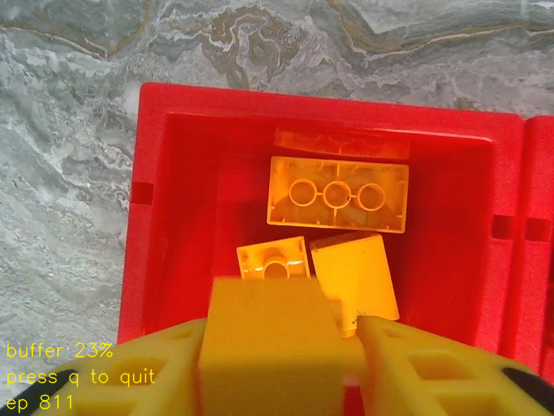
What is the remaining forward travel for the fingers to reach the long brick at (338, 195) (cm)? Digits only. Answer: 7.2
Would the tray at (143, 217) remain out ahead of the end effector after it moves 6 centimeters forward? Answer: no
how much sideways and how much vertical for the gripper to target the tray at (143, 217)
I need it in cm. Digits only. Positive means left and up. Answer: (4.4, 2.4)
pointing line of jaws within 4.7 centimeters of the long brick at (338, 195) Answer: yes
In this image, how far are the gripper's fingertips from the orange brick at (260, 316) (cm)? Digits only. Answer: 1.8
